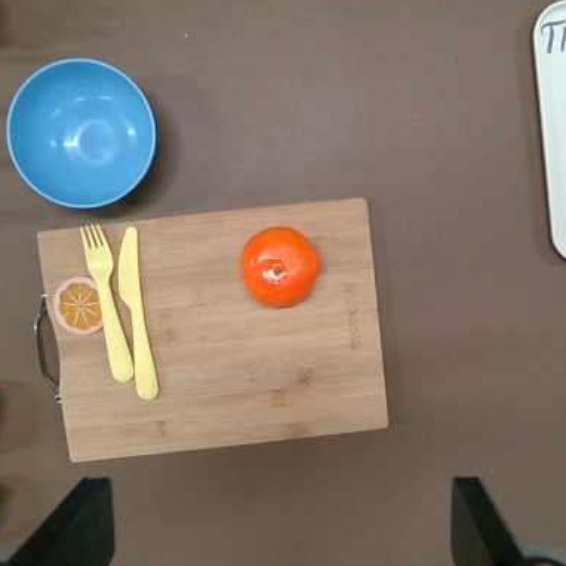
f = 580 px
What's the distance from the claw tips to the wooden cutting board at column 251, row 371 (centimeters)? It measures 42.2 centimeters.
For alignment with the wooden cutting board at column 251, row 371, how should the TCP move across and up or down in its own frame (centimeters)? It's 6.0 centimeters to the left and 7.3 centimeters down.
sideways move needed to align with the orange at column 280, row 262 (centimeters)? Around 2.6 centimeters to the left.
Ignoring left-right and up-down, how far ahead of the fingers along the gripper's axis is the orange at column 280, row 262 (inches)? Approximately 14.0 inches.
